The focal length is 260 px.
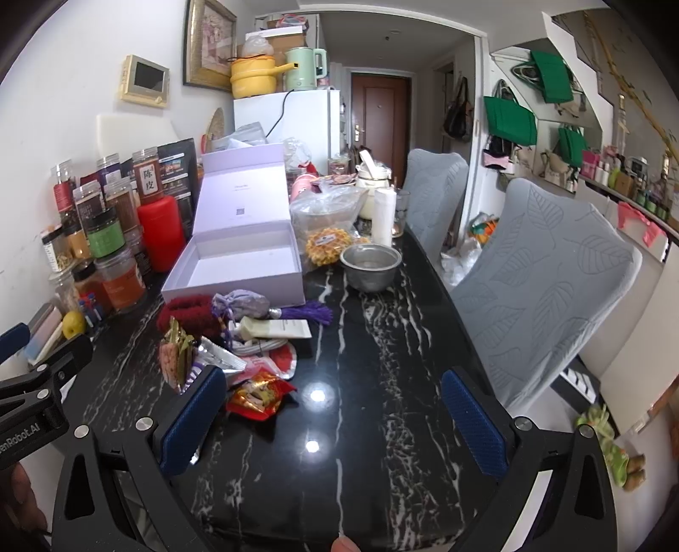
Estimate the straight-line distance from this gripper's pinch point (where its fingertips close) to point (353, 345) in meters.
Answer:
0.202

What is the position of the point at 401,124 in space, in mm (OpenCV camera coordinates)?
(1009, -2479, 3275)

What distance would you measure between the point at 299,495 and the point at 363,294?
12.23 inches

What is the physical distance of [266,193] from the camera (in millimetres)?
567

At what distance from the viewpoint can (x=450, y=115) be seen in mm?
1756

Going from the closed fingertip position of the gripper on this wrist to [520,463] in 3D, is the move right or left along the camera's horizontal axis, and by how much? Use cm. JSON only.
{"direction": "right", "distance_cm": 4.8}

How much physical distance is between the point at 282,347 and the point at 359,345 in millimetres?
98

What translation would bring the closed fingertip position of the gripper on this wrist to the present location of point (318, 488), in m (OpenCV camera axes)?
(-0.015, 0.137, 0.051)

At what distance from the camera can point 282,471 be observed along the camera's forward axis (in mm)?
192

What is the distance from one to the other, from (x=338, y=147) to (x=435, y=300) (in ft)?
3.230

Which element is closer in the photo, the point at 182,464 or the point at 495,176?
the point at 182,464

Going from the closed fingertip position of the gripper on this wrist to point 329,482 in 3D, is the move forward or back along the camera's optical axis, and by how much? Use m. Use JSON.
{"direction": "forward", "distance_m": 0.056}

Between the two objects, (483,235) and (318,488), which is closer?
(318,488)

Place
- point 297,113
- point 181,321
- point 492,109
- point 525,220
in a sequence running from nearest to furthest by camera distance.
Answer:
point 181,321
point 525,220
point 297,113
point 492,109

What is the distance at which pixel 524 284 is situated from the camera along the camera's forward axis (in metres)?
0.462

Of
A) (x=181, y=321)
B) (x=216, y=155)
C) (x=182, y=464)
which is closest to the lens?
(x=182, y=464)

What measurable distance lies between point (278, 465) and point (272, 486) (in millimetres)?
23

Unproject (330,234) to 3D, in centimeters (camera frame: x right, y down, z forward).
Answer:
(-0.6, -10.6, 49.1)

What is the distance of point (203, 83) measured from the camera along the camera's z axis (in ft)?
2.350

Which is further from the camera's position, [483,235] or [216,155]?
[483,235]

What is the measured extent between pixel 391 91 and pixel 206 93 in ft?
10.878

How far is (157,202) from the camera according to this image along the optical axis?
1.381ft

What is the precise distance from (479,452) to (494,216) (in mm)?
2303

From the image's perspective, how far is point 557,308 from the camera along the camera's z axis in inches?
14.20

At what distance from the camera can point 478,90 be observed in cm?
129.3

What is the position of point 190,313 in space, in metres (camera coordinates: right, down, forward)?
(-0.186, 0.030, 0.303)

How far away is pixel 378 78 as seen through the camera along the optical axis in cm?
288.1
